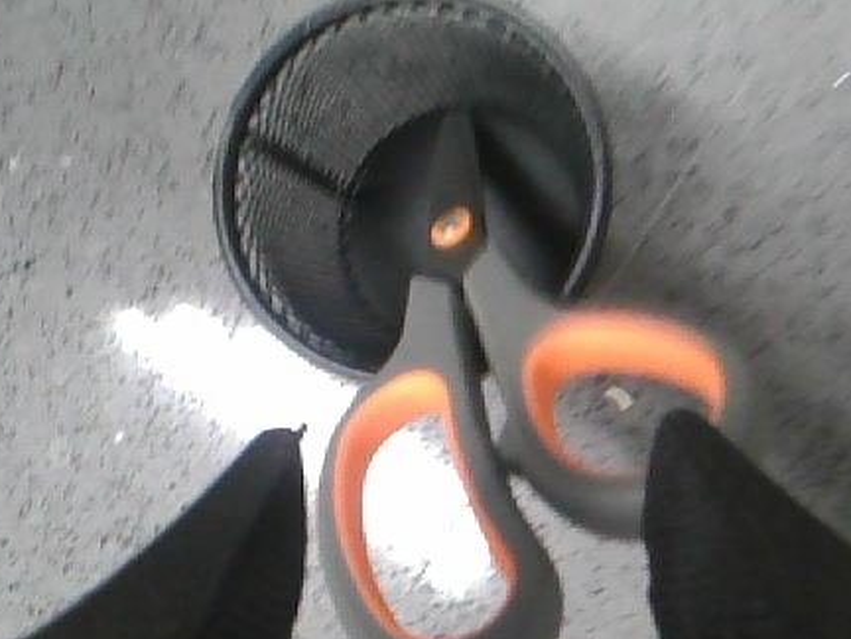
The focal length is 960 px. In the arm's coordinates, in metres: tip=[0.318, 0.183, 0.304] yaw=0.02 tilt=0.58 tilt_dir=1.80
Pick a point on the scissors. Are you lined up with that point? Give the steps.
Scissors: at (471, 316)
Where the gripper would land: (520, 475)
Offset right in the image ≈ -0.010 m
Offset up in the image ≈ 0.029 m
Image right, in the arm's axes = (cos(yaw), sin(yaw)) = (cos(0.02), sin(0.02)) = (1.000, 0.020)
Image up, in the arm's axes = (-sin(yaw), cos(yaw)) = (-0.020, 1.000)
Move = offset right · image right + offset up · image up = -0.010 · (1.000, 0.020) + 0.029 · (-0.020, 1.000) = (-0.011, 0.029) m
Goal = tip + move = (0.318, 0.183) + (-0.011, 0.029) = (0.307, 0.212) m
Length of the move = √((-0.011)² + 0.029²) = 0.031 m
Lined up (within 0.02 m)? 0.031 ≥ 0.02, so no
